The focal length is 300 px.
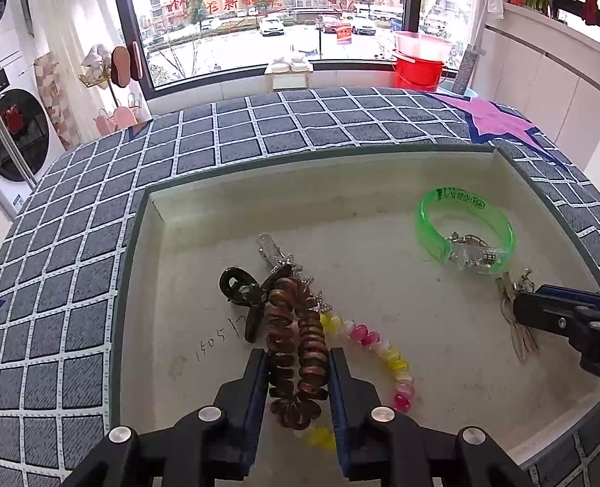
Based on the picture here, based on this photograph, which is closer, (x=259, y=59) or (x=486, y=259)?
(x=486, y=259)

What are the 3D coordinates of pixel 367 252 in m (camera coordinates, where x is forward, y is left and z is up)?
(0.179, -0.041, -0.005)

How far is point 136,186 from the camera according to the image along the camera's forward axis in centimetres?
25.0

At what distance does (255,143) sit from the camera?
0.912ft

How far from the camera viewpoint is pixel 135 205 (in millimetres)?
230

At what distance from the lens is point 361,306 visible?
15.5cm

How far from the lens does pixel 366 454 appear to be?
0.060 m

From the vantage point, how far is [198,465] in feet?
0.165

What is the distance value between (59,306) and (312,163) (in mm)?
213

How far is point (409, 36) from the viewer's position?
54.97 inches

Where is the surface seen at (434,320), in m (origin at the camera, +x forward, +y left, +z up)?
(0.147, -0.074, -0.040)

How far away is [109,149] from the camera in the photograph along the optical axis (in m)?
0.315

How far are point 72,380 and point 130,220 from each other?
0.438ft

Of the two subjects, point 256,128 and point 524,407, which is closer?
point 524,407

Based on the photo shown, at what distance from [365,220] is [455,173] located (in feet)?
0.312

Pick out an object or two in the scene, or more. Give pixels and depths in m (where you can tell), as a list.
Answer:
- shallow cream tray (180, 250): 0.187 m
- brown coil hair tie (297, 337)
- pale tassel (517, 328): 0.139 m
- silver clip (275, 255): 0.176 m

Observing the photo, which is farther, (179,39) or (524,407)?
(179,39)

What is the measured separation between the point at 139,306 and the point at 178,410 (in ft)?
0.194
